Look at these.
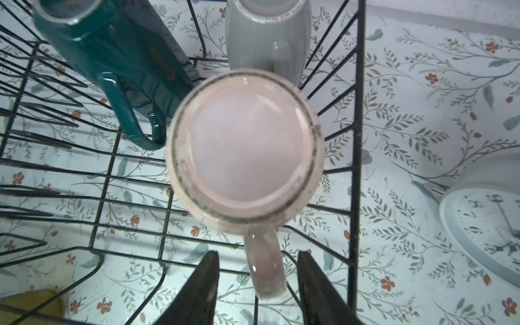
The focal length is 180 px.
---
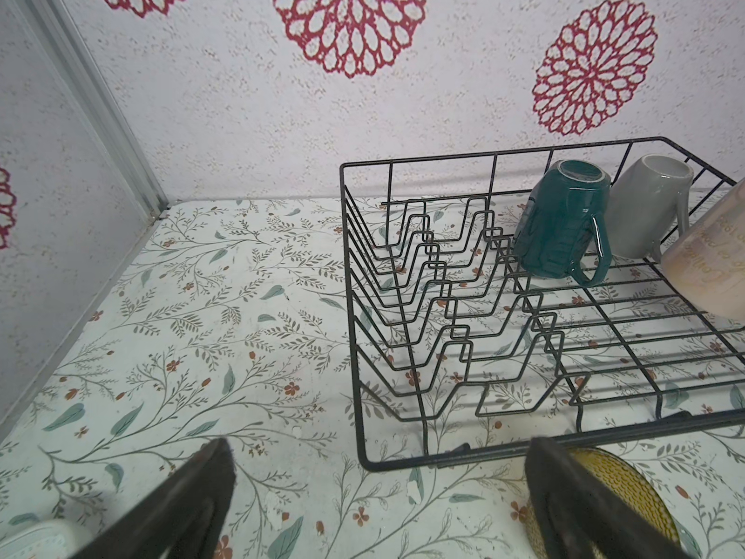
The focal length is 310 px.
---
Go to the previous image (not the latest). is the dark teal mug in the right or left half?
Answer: Left.
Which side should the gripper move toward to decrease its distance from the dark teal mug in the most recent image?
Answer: Right.
